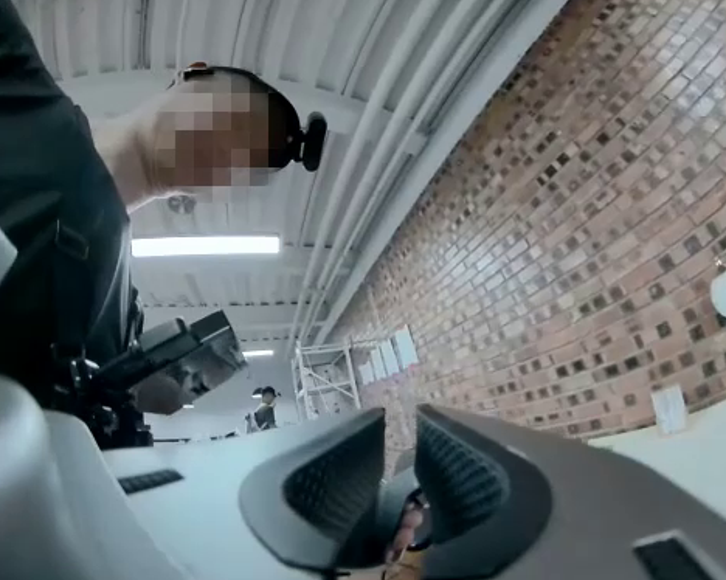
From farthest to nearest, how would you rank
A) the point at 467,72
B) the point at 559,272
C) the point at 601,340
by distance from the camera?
the point at 467,72 > the point at 559,272 > the point at 601,340

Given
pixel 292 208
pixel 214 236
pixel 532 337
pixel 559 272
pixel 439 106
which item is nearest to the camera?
pixel 559 272

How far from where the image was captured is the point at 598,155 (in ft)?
1.698

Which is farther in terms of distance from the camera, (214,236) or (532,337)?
(214,236)

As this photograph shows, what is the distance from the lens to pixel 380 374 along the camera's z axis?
6.980 feet

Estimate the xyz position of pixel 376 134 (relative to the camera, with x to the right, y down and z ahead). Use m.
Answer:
(0.063, -1.067, 1.431)

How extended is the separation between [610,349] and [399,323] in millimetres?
1415

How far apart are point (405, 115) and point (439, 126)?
33.3 centimetres

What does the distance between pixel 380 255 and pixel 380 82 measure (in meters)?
1.363

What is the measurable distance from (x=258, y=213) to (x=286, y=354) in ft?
9.179

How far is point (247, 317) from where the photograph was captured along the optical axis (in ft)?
12.163

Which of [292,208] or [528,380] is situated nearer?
[528,380]

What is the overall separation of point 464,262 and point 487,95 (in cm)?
96.4

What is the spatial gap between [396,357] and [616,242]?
1.643 m

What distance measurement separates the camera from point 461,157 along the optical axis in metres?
1.176

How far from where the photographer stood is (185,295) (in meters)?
3.181

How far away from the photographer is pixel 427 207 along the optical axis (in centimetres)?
149.4

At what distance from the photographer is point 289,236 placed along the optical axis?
2622 millimetres

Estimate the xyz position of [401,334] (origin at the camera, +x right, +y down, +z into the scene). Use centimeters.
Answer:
(29.2, 34.8, 180.1)

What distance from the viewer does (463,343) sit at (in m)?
1.199

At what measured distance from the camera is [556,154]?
0.672 metres

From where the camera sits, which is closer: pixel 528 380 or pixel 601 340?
pixel 601 340

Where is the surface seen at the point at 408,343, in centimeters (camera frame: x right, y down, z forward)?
(33.5, 40.1, 169.9)
